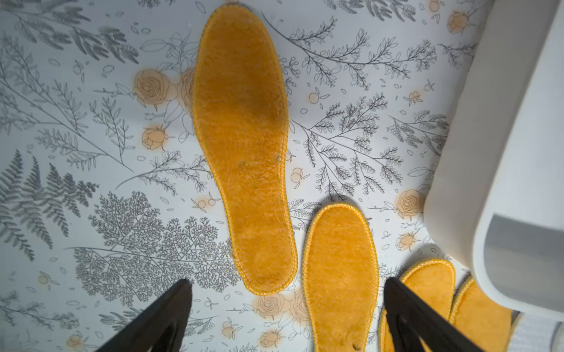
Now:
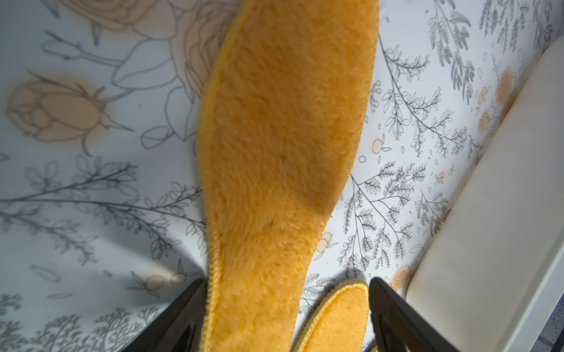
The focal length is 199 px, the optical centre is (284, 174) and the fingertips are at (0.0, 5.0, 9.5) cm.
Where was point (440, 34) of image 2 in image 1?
out of view
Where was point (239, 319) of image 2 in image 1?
[244, 221]
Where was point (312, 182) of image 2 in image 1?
[260, 135]
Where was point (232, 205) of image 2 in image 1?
[216, 156]
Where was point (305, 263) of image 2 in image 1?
[278, 186]
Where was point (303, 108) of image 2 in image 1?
[238, 98]
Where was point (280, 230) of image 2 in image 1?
[250, 167]
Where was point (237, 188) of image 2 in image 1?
[216, 148]
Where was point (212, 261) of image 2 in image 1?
[219, 187]
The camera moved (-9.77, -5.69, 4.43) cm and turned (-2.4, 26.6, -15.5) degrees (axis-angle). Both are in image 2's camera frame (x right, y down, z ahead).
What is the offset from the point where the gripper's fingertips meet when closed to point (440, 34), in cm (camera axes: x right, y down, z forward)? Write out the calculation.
Match in image 1: out of view, so can't triangulate
Estimated depth ≈ 12.9 cm
Right of the camera ≈ 10.1 cm
Down from the camera ≈ -8.6 cm
From the fingertips = (right, down, depth) - fingertips = (10.1, -8.6, 12.9) - (0.0, 5.0, 9.5) = (10.1, -13.6, 3.4) cm
Between the fingers? no
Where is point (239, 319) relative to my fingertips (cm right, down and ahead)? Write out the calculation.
Match in image 1: (244, 221)
Lens distortion: small
With the camera's turn undone = (244, 221) rotated by (2.4, -26.6, 15.5) degrees = (117, 193)
Shift in y = 193 - 319 = -126 px
Pixels from centre = 193 - 174 = 19 px
Depth = (focal length * move down - pixels from centre * move ahead) / shift = (199 * (-5.69) - 19 * 4.43) / (-126) = (-1132.31 - 84.17) / (-126) = -1216.48 / (-126) = 9.7 cm
Right of the camera ≈ -2.2 cm
Down from the camera ≈ 6.7 cm
From the fingertips = (right, down, depth) - fingertips = (-2.2, 6.7, 9.7) - (0.0, 5.0, 9.5) = (-2.2, 1.7, 0.2) cm
Between the fingers? maybe
